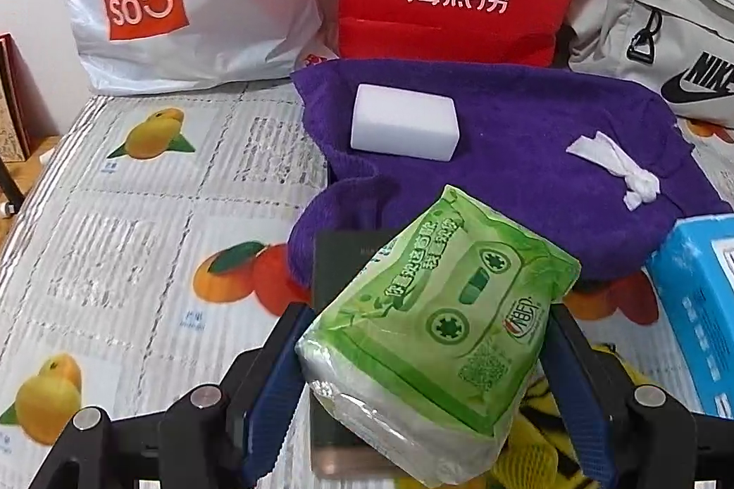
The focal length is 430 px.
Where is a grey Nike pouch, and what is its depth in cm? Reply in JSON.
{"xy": [681, 43], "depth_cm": 40.1}
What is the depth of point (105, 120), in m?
0.328
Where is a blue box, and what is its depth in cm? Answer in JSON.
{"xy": [730, 317], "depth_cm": 22.0}
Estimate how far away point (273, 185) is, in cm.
30.8
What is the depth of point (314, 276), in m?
0.204
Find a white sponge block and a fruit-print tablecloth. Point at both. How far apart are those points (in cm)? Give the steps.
White sponge block: pixel (404, 122), depth ≈ 32.2 cm
Fruit-print tablecloth: pixel (153, 247), depth ≈ 25.7 cm
Offset in the image plane ≈ 19.6 cm
Depth offset = 32.2 − 25.7 = 6.5 cm
Total distance = √(offset in the image plane² + depth offset²) = √(19.6² + 6.5²) = 20.6 cm
